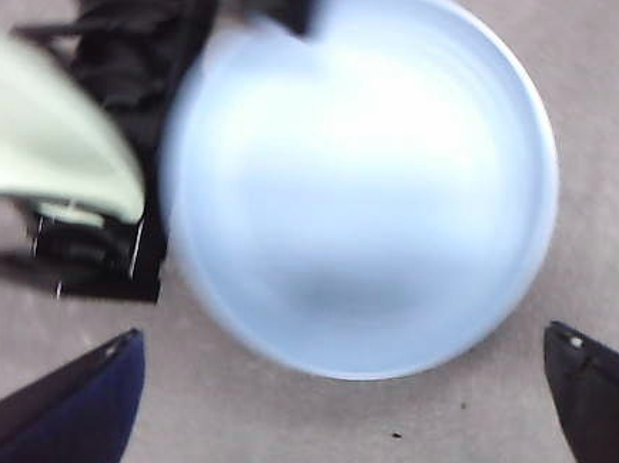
Moving straight along its axis, the tool tip reaches the level of the blue plate seen at (355, 180) after 25.2 centimeters.
The left-right offset of the blue plate seen at (355, 180) with respect to the end effector is 0.6 centimeters to the right.
